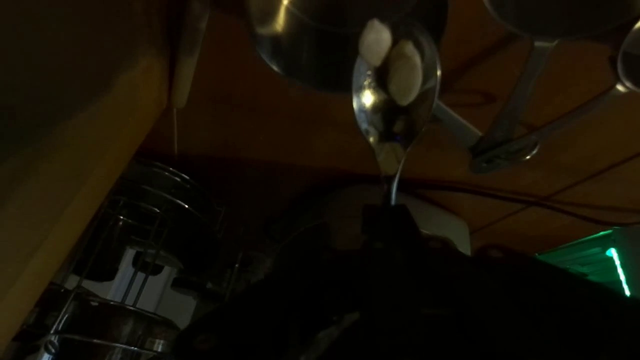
Which one is more distant from the lens: the spoon located at (393, 122) or the cup located at (300, 57)? Reply in plain English. Answer: The cup, I'd say.
Which one is more distant from the lens: pixel (27, 167) or pixel (568, 124)? Reply in plain English. Answer: Pixel (568, 124), I'd say.
Which one is more distant from the lens: pixel (553, 25) or pixel (216, 21)? Reply in plain English. Answer: Pixel (216, 21), I'd say.
